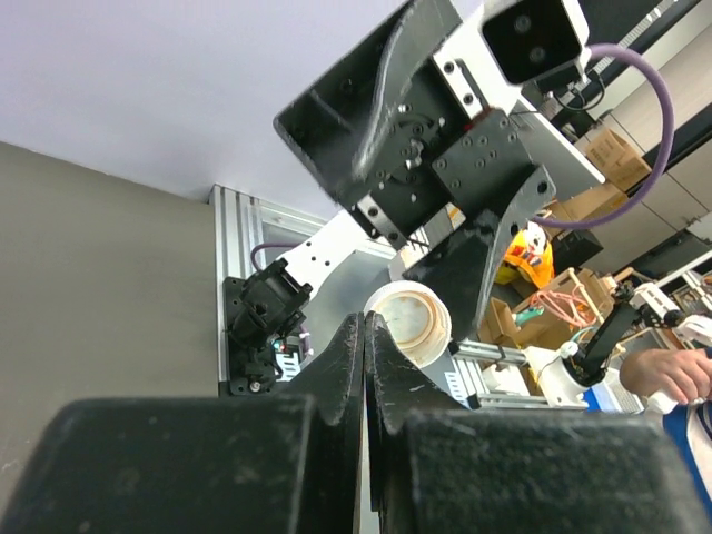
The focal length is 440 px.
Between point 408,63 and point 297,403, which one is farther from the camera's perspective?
point 408,63

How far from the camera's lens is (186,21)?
57.5 cm

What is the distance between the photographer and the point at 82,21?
548mm

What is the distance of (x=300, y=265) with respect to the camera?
56.6 cm

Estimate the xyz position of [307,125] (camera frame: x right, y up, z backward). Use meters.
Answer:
(-0.025, 0.065, -0.199)

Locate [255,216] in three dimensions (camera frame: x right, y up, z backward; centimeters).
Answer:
(-20.4, 9.8, -83.2)

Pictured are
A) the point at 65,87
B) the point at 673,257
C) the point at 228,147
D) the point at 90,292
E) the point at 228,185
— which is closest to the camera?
the point at 90,292

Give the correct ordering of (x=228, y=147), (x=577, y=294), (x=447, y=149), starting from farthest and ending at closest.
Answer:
(x=577, y=294) > (x=228, y=147) > (x=447, y=149)

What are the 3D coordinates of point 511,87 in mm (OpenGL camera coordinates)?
(84, 101, -243)

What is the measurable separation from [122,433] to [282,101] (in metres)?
0.731

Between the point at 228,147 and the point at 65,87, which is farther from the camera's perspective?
the point at 228,147

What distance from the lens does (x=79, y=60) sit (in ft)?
1.905

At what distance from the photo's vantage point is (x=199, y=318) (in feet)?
2.064

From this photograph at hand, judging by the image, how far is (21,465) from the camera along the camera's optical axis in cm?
41.4

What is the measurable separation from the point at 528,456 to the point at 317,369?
0.067 m

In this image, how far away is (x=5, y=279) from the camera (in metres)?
0.502

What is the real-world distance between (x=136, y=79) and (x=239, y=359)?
1.404ft

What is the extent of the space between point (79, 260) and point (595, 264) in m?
4.022

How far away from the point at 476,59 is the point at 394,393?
0.209m

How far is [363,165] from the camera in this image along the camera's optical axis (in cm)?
15.3

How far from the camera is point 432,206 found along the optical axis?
0.256 m

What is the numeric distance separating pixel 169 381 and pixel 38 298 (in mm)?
181
